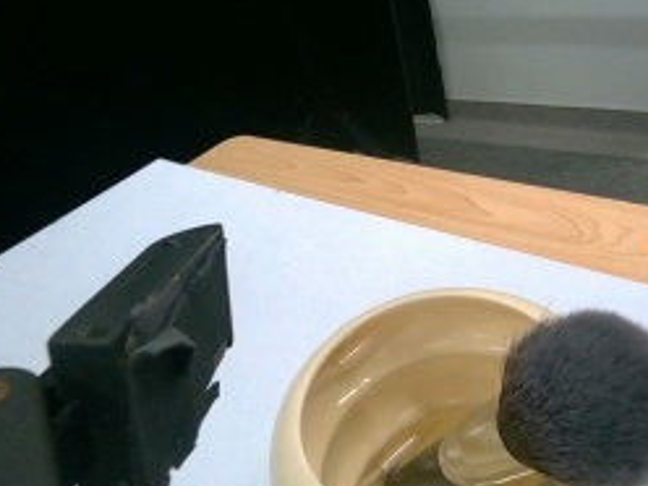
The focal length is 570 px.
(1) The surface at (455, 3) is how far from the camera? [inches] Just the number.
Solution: 64.1
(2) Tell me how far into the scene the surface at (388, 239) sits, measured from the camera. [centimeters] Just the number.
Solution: 38.6
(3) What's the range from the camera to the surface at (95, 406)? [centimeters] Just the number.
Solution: 7.1
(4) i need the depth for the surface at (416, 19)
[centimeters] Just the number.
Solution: 169.8
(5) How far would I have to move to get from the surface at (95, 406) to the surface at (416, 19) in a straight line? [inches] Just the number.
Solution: 70.9
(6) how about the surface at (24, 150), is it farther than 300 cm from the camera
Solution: no
